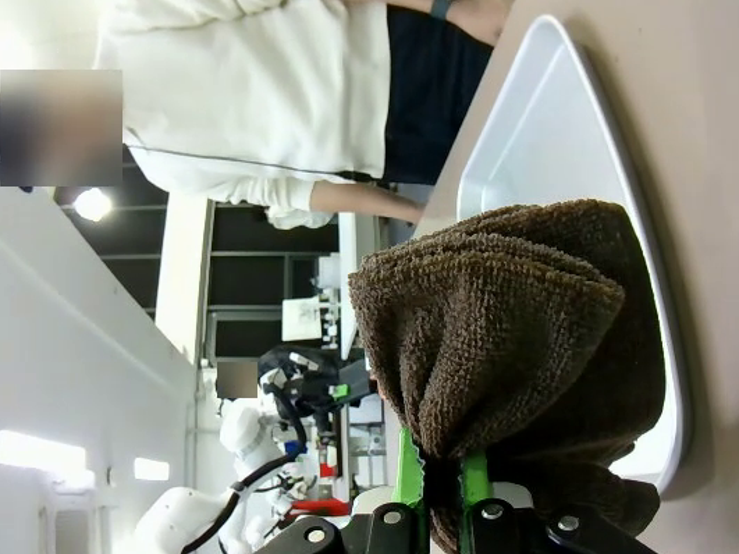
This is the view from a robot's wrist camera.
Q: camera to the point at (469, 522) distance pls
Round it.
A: Its depth is about 10 cm.
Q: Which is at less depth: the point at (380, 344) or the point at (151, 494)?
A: The closer one is the point at (380, 344).
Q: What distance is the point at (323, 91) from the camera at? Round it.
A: Looks like 84 cm.
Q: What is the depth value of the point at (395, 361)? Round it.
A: The depth is 12 cm.
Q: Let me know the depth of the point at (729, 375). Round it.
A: Roughly 21 cm from the viewpoint.
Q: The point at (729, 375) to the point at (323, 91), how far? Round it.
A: About 77 cm apart.
